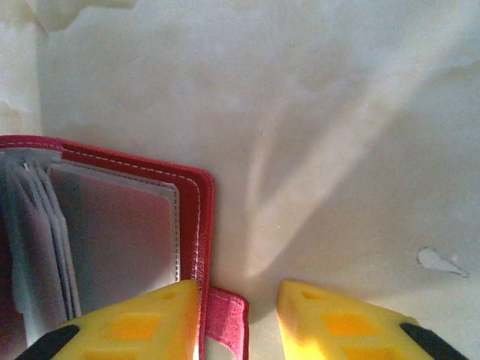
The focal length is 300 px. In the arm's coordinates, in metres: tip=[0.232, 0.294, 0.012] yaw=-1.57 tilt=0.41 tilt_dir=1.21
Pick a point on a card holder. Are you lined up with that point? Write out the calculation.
Card holder: at (223, 322)
Where the gripper would land: (245, 288)
Error right in the image: about -0.008 m
Error up in the image: about -0.015 m
Image right, in the arm's axes = (cos(yaw), sin(yaw)) = (cos(-1.57), sin(-1.57)) = (0.001, -1.000)
Image up, in the arm's axes = (-sin(yaw), cos(yaw)) = (1.000, 0.001)
Move = error right * image right + error up * image up = -0.008 * (0.001, -1.000) + (-0.015) * (1.000, 0.001) = (-0.015, 0.008) m
Target = tip + move = (0.232, 0.294) + (-0.015, 0.008) = (0.217, 0.302) m
Distance to move = sqrt((-0.015)^2 + 0.008^2) = 0.017 m
Lined up (within 0.02 m)? 0.017 < 0.02, so yes
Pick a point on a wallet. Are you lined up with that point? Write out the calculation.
Wallet: at (103, 226)
Where the gripper would land: (245, 288)
Error right in the image: about -0.051 m
Error up in the image: about 0.016 m
Image right, in the arm's axes = (cos(yaw), sin(yaw)) = (cos(-1.57), sin(-1.57)) = (0.001, -1.000)
Image up, in the arm's axes = (-sin(yaw), cos(yaw)) = (1.000, 0.001)
Move = error right * image right + error up * image up = -0.051 * (0.001, -1.000) + 0.016 * (1.000, 0.001) = (0.016, 0.051) m
Target = tip + move = (0.232, 0.294) + (0.016, 0.051) = (0.248, 0.345) m
Distance to move = sqrt(0.016^2 + 0.051^2) = 0.053 m
Lined up (within 0.02 m)? 0.053 >= 0.02, so no
